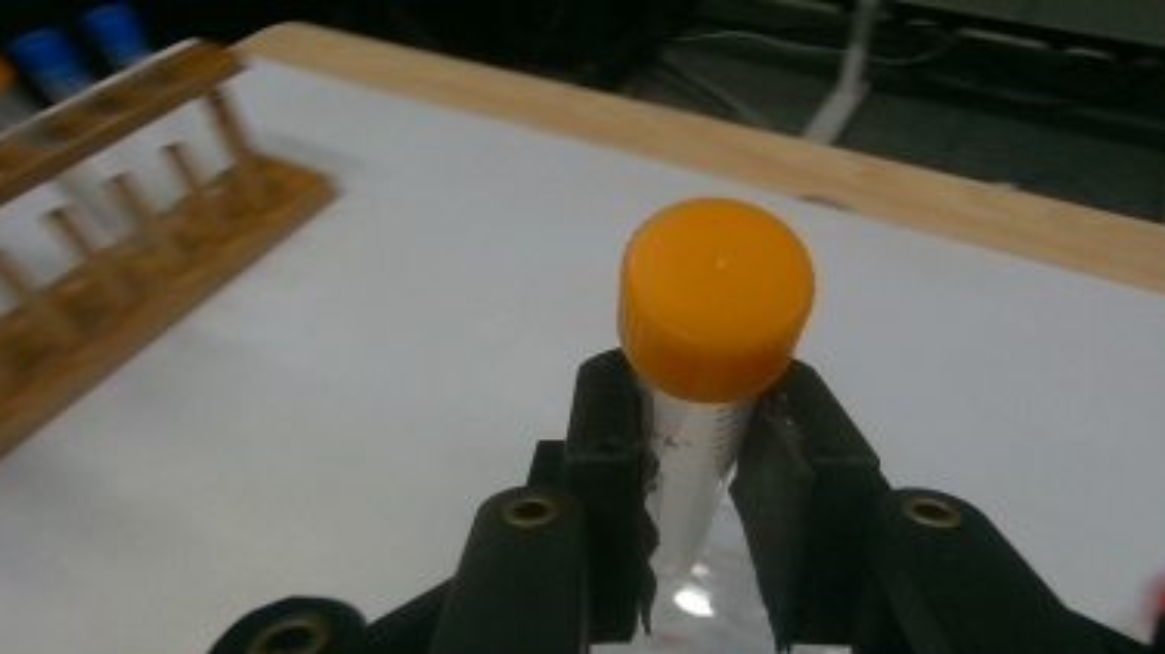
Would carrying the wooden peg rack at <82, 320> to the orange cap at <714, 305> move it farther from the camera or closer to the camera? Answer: closer
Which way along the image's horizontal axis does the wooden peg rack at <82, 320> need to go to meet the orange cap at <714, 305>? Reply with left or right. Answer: right
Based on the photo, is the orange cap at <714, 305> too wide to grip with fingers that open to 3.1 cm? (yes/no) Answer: no
